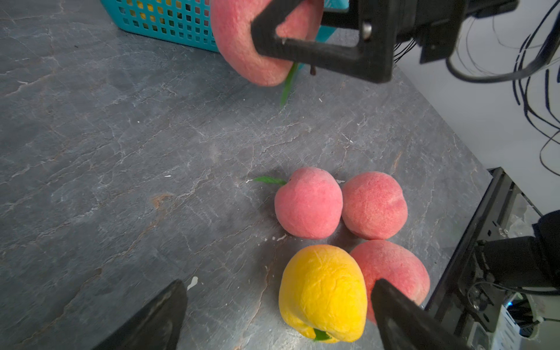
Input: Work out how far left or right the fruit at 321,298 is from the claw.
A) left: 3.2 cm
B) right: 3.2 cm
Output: B)
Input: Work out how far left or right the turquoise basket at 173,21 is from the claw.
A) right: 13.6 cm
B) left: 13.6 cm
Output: B)
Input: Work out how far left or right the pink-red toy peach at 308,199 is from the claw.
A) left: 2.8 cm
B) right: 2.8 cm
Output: B)
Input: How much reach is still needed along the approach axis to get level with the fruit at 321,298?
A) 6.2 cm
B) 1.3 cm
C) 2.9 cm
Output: C)
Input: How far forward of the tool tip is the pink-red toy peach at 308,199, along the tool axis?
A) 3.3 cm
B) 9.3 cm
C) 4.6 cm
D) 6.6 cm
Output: B)
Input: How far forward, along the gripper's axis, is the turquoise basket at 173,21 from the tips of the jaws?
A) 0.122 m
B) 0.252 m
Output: B)
